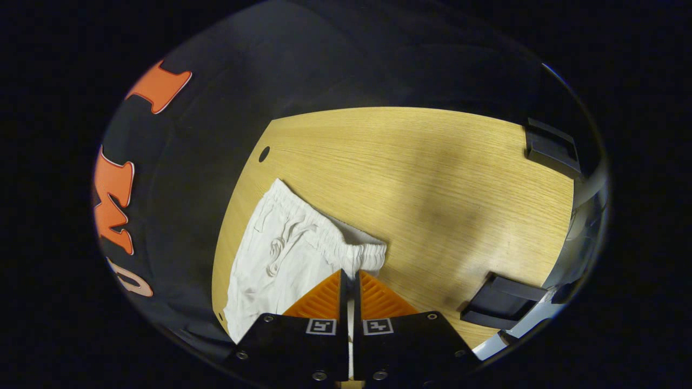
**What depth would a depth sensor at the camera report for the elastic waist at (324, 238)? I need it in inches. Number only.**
7.5

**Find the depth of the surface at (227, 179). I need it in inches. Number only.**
18.2

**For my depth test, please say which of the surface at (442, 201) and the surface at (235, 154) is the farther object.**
surface at (235, 154)

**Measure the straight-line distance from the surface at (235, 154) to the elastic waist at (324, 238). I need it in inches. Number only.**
18.5

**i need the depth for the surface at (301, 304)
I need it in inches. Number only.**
3.3

